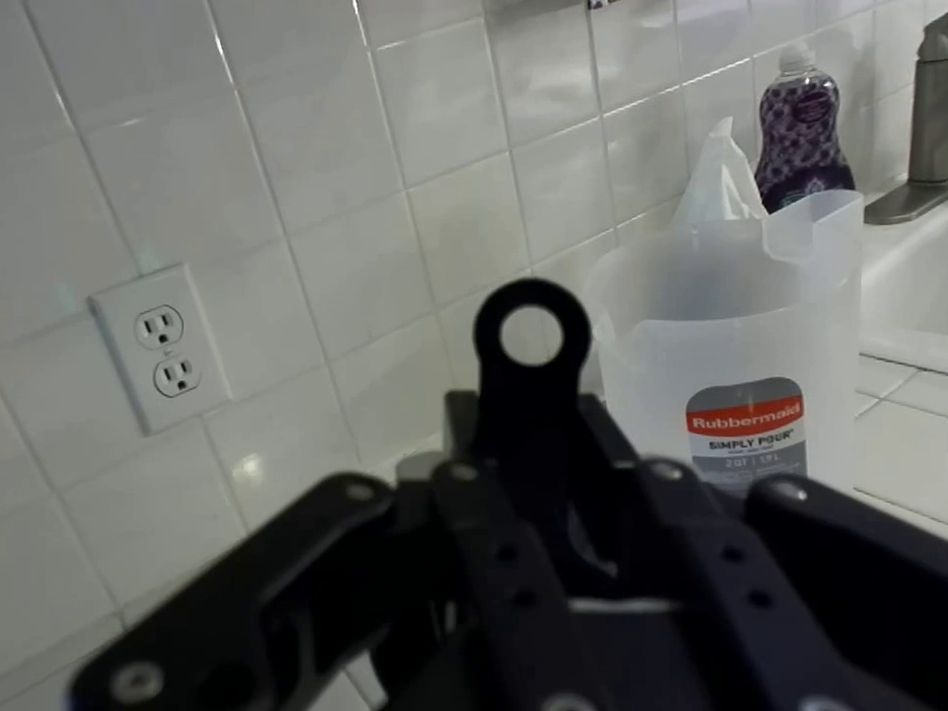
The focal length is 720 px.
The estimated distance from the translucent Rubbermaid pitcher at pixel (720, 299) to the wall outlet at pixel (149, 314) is 0.38 m.
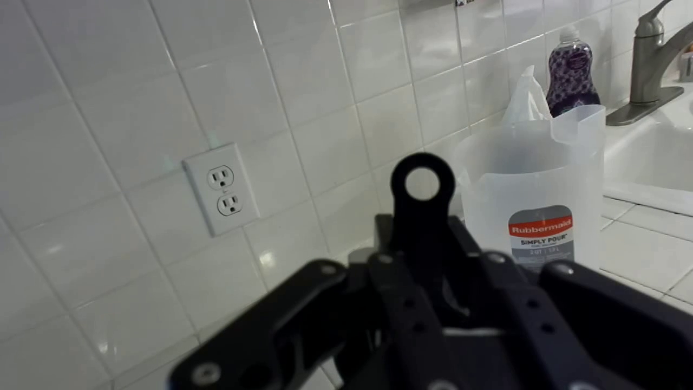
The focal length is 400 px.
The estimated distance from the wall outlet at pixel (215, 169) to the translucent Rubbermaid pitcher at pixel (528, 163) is 0.38 m.
